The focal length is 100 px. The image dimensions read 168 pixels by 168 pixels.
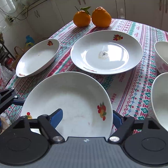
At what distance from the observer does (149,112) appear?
12.2 cm

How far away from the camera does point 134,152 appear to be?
3.8 cm

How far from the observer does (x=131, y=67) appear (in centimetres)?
17.3

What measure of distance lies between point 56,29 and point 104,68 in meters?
1.48

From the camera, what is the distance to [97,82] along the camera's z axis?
166 mm

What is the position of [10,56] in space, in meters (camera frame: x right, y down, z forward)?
(-1.198, -0.466, 1.193)

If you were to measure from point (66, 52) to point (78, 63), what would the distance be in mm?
106

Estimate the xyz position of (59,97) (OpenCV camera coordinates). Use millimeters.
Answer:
(-54, 29, 206)

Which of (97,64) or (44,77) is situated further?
(44,77)

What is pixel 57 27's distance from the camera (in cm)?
128.6

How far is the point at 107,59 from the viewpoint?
23.6 cm

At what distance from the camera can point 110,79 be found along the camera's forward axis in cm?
20.6

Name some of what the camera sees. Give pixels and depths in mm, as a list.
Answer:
- patterned tablecloth (128, 90): 181 mm

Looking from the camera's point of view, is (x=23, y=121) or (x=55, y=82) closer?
(x=23, y=121)

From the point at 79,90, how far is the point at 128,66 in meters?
0.12

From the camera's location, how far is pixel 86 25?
391 mm

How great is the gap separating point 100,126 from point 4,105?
20.5 centimetres

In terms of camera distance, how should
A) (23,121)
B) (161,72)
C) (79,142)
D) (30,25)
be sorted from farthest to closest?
(30,25) → (161,72) → (23,121) → (79,142)
